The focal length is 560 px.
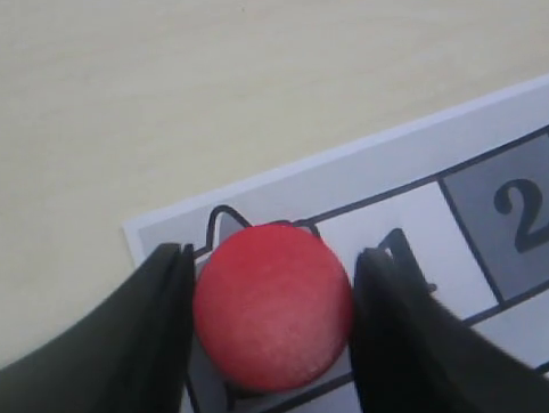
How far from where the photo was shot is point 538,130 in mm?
201

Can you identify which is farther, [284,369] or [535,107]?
[535,107]

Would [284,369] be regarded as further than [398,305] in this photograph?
Yes

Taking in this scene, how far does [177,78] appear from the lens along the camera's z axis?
0.197 metres

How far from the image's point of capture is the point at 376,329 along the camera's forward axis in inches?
3.88

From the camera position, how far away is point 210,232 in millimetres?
181

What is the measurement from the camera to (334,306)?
0.118 metres

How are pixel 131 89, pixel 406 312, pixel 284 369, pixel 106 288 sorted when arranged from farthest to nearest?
pixel 131 89, pixel 106 288, pixel 284 369, pixel 406 312

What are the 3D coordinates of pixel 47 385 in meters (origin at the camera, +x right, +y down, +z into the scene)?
(-0.026, 0.020, 0.067)

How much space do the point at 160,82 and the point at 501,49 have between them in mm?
129

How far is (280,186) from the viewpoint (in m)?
0.187

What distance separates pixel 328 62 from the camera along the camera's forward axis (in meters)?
0.204

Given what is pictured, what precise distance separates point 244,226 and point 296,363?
0.074 meters

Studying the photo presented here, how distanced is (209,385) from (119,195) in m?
0.065

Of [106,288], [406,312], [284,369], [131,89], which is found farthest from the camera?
[131,89]

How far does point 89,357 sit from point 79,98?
137 mm

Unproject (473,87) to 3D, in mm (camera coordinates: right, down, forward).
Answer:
(74, -44, 205)

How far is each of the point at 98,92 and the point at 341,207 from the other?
0.092 m

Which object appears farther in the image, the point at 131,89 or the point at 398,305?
the point at 131,89

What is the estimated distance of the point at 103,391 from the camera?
6.5cm

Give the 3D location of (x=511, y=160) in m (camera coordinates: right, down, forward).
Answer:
(0.084, -0.016, 0.197)

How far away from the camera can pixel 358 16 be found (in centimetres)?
21.1

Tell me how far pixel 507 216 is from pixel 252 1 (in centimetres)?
12.1
